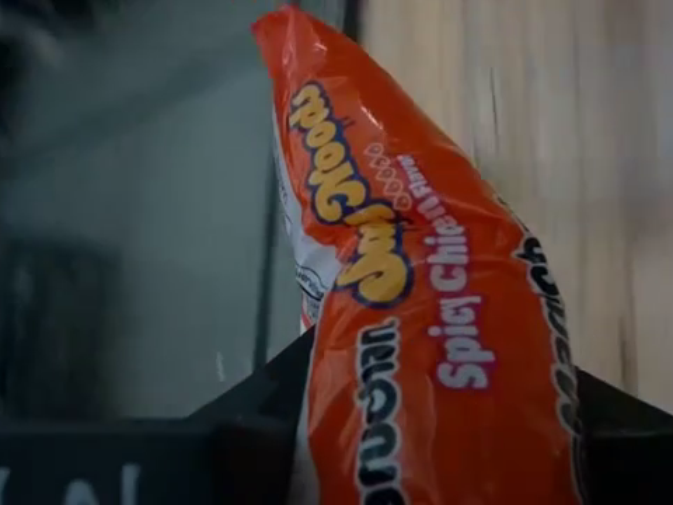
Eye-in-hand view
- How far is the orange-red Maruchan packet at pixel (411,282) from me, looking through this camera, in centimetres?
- 6.9 cm
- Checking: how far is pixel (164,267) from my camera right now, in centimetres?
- 229.6 cm
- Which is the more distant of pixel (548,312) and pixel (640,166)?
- pixel (640,166)
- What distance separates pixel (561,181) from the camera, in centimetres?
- 34.4 cm
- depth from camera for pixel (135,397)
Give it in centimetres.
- 224.4 cm
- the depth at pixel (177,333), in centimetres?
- 212.6 cm
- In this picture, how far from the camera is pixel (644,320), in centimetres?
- 29.0 cm
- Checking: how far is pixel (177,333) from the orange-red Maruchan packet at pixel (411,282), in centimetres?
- 221.4 cm
